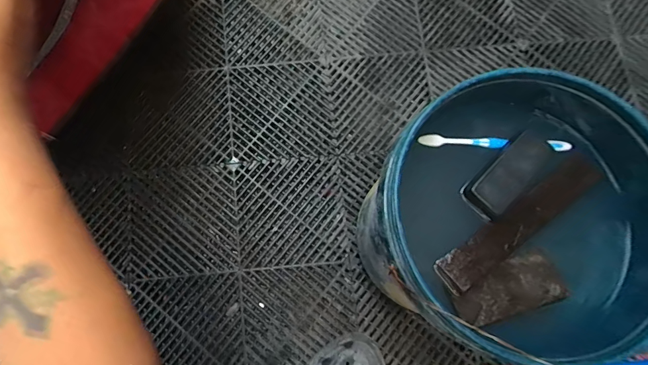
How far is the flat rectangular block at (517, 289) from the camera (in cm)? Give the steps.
Edges: (454, 306), (557, 271)
True size ≈ 12.5 cm
Size in pixels = √((557 - 454)² + (306 - 271)²) = 109 px
Focal length ≈ 390 px
Depth = focal length × true size / size in pixels = 390 × 12.5 / 109 = 44.7 cm
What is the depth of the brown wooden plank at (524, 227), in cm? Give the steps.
Edges: (444, 283), (594, 164)
True size ≈ 22.4 cm
Size in pixels = √((594 - 444)² + (283 - 164)²) = 191 px
Depth = focal length × true size / size in pixels = 390 × 22.4 / 191 = 45.7 cm
